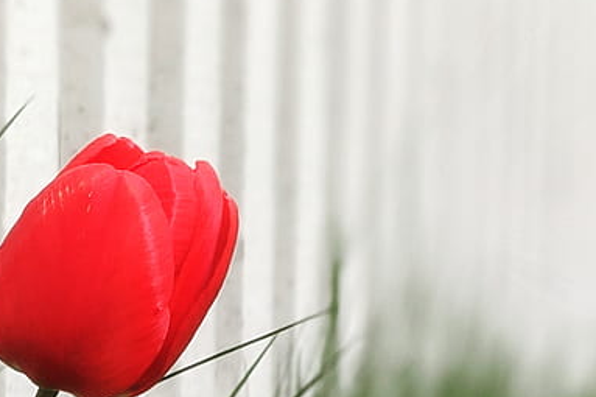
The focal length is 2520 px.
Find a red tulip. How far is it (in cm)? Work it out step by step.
Position in the image: (108, 270)
Edge pixels: (21, 369), (204, 164)
Size in the image = √((204 − 21)² + (369 − 164)²) = 275 px
True size ≈ 5.8 cm
Depth = focal length × true size ÷ size in the image = 2520 × 5.8 ÷ 275 = 53.1 cm
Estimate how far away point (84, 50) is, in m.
0.78
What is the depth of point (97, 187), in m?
0.53
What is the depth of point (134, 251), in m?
0.53
